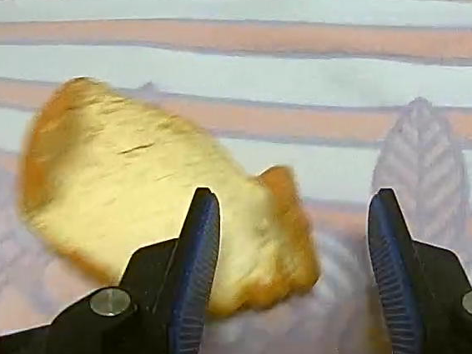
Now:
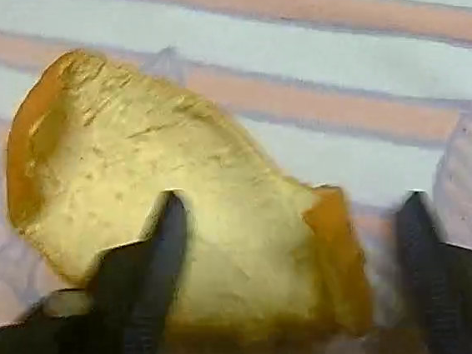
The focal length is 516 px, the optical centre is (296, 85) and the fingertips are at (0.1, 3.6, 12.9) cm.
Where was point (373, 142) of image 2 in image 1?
[320, 147]
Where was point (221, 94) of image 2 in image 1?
[194, 116]
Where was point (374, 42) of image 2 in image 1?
[322, 63]
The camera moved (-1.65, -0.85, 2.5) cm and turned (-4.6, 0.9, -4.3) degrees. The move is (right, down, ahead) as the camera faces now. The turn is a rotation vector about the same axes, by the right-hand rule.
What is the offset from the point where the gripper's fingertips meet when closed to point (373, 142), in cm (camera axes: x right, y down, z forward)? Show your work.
Same point in image 1: (320, 147)
Lens distortion: small
With the camera's turn undone = (320, 147) rotated by (4.6, -0.9, 4.3) degrees = (309, 107)
Shift in x = 309 − 373 = -64 px
Pixels from centre = 309 − 296 = 13 px
Depth = (focal length × move right − pixels from centre × move ahead) / shift = (516 × (-1.65) − 13 × 2.5) / (-64) = (-851.4 − 32.5) / (-64) = -883.9 / (-64) = 13.8 cm
Right of the camera = (x − centre x) × depth / focal length = (373 − 296) × 13.8 / 516 = 2.1 cm
Down from the camera = (y − centre y) × depth / focal length = (142 − 85) × 13.8 / 516 = 1.5 cm
Offset = (right, down, depth) − fingertips = (2.1, 1.5, 13.8) − (0.1, 3.6, 12.9) = (2.0, -2.1, 0.9) cm
Would the fingertips close on that exact spot? maybe
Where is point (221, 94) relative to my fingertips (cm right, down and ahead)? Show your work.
Same point in image 1: (194, 116)
Lens distortion: small
With the camera's turn undone = (194, 116) rotated by (4.6, -0.9, 4.3) degrees = (185, 67)
Shift in x = 185 − 221 = -36 px
Pixels from centre = 185 − 296 = -111 px
Depth = (focal length × move right − pixels from centre × move ahead) / shift = (516 × (-1.65) − (-111) × 2.5) / (-36) = (-851.4 − (-277.5)) / (-36) = -573.9 / (-36) = 15.9 cm
Right of the camera = (x − centre x) × depth / focal length = (221 − 296) × 15.9 / 516 = -2.3 cm
Down from the camera = (y − centre y) × depth / focal length = (94 − 85) × 15.9 / 516 = 0.3 cm
Offset = (right, down, depth) − fingertips = (-2.3, 0.3, 15.9) − (0.1, 3.6, 12.9) = (-2.4, -3.3, 3.0) cm
Would the fingertips close on that exact spot? no
